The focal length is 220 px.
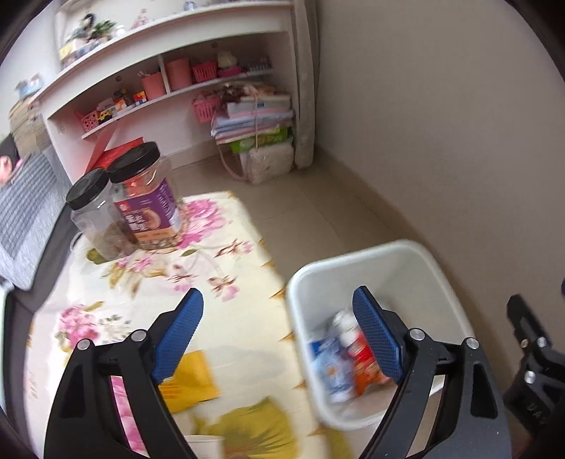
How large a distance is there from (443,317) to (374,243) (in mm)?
428

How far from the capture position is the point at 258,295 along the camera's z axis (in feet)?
0.91

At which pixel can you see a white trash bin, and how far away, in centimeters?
(417, 261), 29.5 centimeters

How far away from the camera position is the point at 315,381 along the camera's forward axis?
0.19 m

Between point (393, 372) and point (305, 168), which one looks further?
point (305, 168)

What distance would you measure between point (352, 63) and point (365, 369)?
0.85m

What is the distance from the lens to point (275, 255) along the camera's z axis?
0.65m

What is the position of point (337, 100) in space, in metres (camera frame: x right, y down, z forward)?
(0.222, -0.502, 0.690)

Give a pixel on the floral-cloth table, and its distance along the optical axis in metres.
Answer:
(226, 318), 0.256 metres

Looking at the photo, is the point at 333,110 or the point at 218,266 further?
the point at 333,110

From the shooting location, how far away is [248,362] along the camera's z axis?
0.21 meters

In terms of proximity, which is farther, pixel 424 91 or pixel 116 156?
pixel 116 156

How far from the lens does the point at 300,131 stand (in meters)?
0.79

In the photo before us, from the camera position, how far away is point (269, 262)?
33.7 cm

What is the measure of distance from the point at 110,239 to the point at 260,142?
26.25 inches

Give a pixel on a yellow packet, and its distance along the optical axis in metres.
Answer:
[192,381], 0.186 metres

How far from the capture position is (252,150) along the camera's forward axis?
2.621 ft

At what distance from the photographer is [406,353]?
6.0 centimetres

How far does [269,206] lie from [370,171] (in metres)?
0.39

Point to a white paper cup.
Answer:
[205, 447]

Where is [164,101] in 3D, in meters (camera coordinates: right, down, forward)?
(-0.592, -0.681, 0.856)
